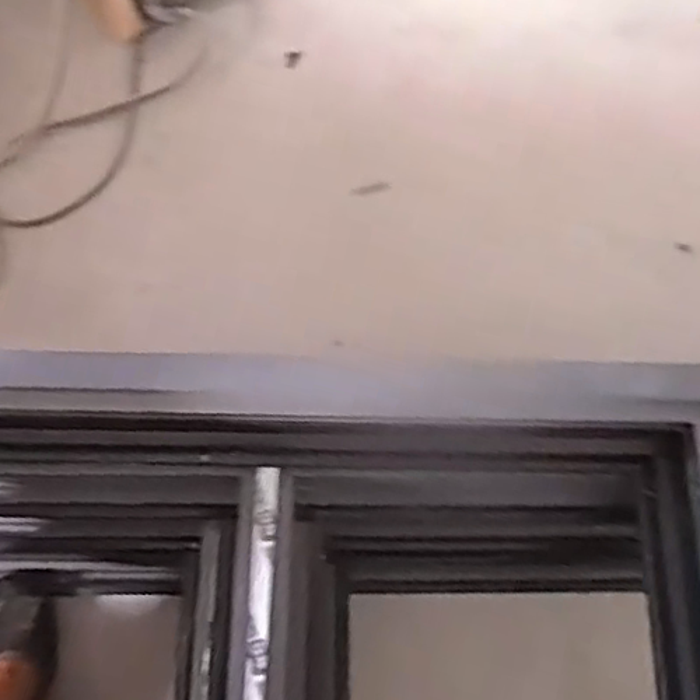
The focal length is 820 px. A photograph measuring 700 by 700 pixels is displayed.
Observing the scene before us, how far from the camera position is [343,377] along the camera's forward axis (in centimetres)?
60.5

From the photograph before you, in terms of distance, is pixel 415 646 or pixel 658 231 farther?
pixel 658 231

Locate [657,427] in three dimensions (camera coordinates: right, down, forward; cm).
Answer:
(20.5, 5.0, 54.6)

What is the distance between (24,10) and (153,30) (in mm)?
232

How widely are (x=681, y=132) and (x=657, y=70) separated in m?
0.083

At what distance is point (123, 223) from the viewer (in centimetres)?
101.8

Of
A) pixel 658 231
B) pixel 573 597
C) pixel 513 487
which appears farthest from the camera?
pixel 658 231

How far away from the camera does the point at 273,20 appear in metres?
1.086

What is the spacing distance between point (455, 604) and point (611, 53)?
0.686 meters

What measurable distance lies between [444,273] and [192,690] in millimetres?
576

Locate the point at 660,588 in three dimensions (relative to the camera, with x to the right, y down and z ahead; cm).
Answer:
(20.6, 15.6, 55.5)

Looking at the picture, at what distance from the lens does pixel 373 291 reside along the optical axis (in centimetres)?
102.2

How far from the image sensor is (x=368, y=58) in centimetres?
107.4

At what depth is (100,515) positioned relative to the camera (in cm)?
68.7

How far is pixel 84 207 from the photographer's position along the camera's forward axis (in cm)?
102.6

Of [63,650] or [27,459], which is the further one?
[63,650]

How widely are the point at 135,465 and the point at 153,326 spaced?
1.343 feet

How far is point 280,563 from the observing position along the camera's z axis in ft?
1.897

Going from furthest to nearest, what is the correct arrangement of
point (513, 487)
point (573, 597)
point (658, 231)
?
point (658, 231)
point (573, 597)
point (513, 487)

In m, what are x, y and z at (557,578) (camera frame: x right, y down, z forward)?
(0.201, 0.218, 0.807)

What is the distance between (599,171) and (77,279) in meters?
0.657

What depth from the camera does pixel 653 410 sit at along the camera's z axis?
54.5 centimetres
